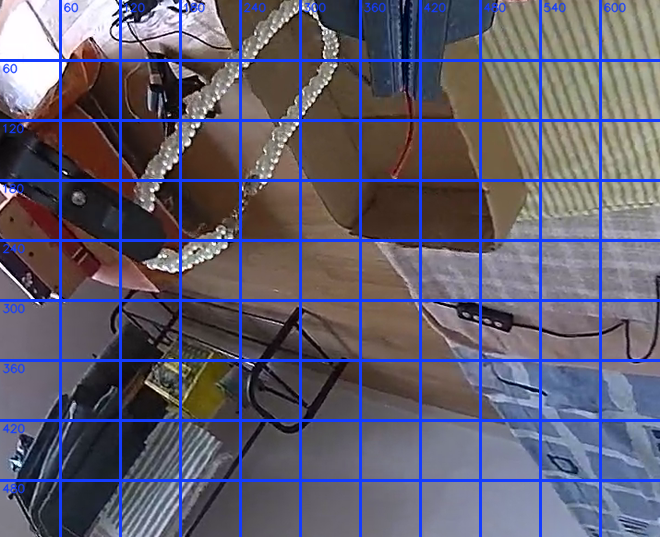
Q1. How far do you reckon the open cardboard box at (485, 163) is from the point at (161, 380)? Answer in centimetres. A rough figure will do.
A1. 224 centimeters

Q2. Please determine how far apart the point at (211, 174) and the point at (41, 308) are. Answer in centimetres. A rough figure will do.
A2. 206 centimeters

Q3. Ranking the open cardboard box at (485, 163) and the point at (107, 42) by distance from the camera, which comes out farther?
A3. The point at (107, 42)

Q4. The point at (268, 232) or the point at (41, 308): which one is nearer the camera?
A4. The point at (268, 232)

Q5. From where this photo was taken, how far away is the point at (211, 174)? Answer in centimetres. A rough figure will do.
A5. 159 centimeters

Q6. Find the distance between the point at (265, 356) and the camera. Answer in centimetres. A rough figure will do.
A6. 196 centimeters

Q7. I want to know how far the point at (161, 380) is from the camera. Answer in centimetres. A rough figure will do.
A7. 237 centimeters

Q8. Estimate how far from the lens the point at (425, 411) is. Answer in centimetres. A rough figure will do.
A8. 209 centimeters

